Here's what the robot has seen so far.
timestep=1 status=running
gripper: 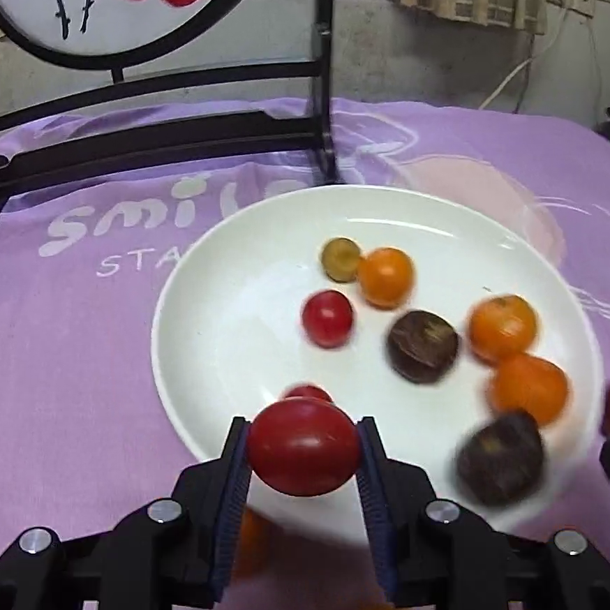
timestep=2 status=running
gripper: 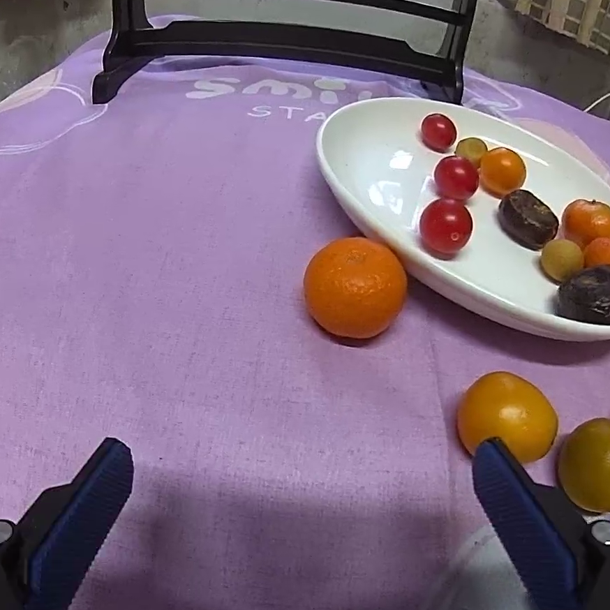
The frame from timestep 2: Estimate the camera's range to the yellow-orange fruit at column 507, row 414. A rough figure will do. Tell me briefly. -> About 0.14 meters.
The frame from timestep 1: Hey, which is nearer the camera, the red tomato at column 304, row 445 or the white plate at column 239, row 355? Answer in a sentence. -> That would be the red tomato.
